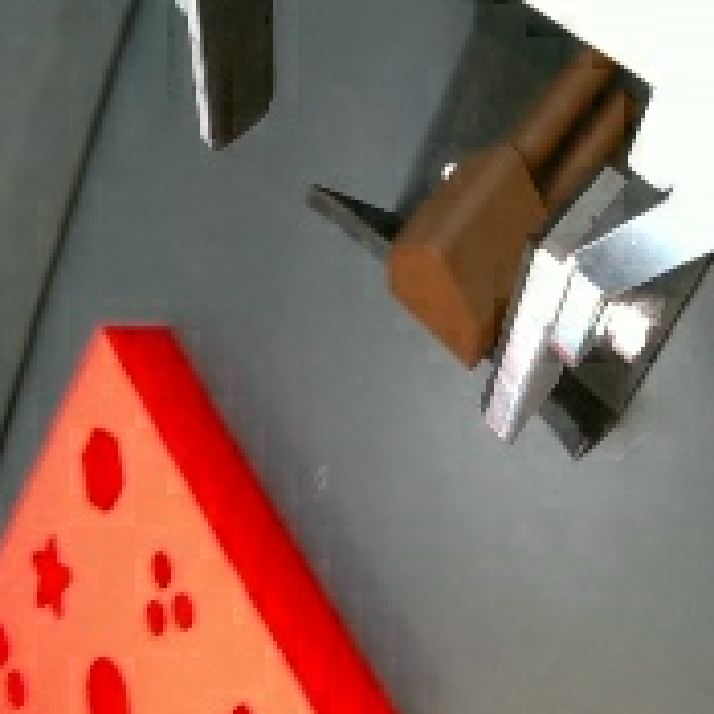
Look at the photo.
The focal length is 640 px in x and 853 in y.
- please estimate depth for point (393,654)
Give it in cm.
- From the lens, point (393,654) is about 31.2 centimetres away.
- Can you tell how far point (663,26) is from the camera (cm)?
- Seen from the camera, point (663,26) lies at a depth of 7.1 centimetres.
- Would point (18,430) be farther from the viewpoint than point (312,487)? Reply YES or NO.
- YES
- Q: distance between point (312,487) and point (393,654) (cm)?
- The segment joining point (312,487) and point (393,654) has a length of 7.4 centimetres.
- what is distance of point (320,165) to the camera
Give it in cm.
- Point (320,165) is at a depth of 32.7 centimetres.
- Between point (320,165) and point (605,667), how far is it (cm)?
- The direct distance between point (605,667) and point (320,165) works out to 21.7 centimetres.
